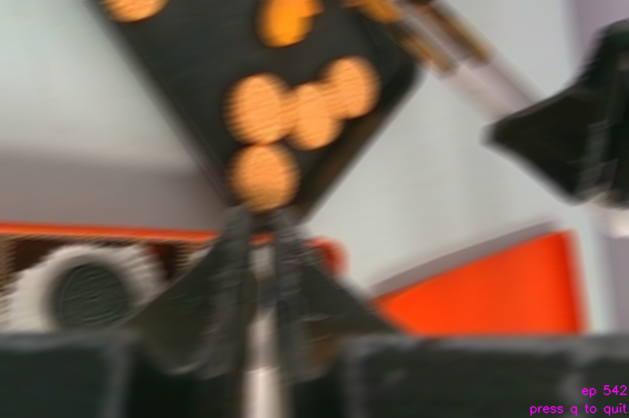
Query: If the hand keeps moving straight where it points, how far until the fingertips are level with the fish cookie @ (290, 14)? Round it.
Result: 29 cm
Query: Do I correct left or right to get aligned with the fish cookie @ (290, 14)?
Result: right
